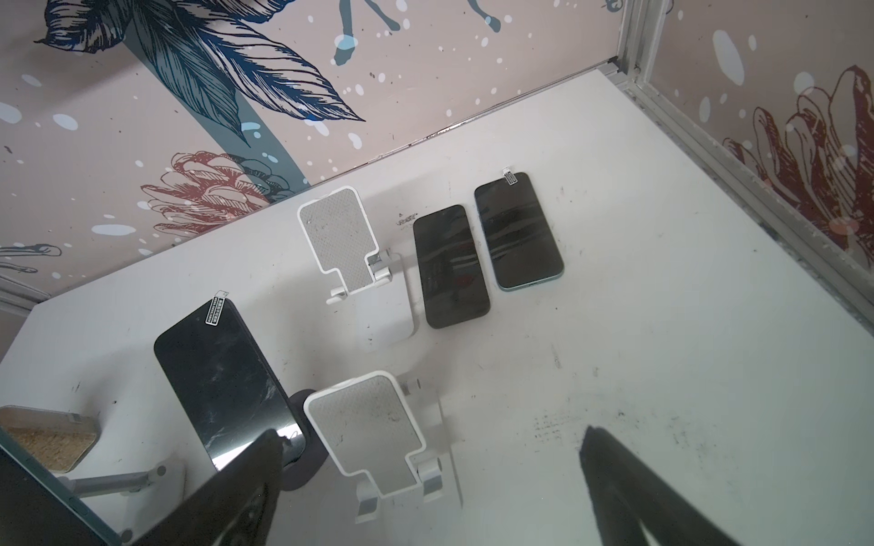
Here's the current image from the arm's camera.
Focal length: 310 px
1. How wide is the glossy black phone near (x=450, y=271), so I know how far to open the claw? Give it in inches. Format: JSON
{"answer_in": 2.8}
